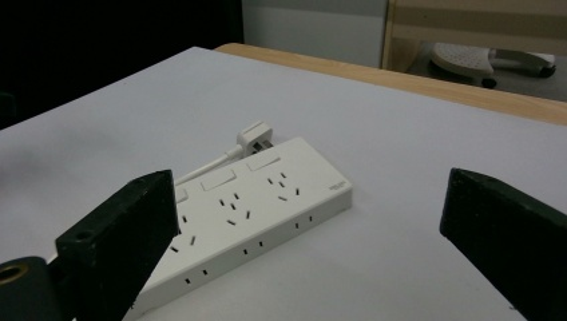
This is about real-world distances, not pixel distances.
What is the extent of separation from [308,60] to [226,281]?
17.17 inches

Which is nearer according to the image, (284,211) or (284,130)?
(284,211)

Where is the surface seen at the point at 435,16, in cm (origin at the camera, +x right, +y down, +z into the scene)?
(63.9, -60.2, 121.1)

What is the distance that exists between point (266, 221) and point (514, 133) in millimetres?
279

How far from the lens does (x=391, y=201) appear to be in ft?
0.818

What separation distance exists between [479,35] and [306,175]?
128.4 centimetres

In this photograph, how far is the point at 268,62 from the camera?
0.547m

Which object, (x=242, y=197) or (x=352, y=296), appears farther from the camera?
(x=242, y=197)

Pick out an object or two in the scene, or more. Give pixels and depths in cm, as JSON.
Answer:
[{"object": "strip", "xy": [248, 214], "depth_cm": 22.2}]

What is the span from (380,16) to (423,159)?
126.4 cm

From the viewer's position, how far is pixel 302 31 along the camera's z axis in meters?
1.518

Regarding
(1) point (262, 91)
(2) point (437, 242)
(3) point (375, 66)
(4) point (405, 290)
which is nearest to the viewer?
(4) point (405, 290)

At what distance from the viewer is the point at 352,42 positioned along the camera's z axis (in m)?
1.441

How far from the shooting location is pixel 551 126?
0.306 m

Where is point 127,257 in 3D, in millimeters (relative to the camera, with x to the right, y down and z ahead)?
(-36, 23, 68)

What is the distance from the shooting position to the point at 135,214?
0.233 feet

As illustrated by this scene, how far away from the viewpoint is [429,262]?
0.668 ft

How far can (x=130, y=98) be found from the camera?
460mm
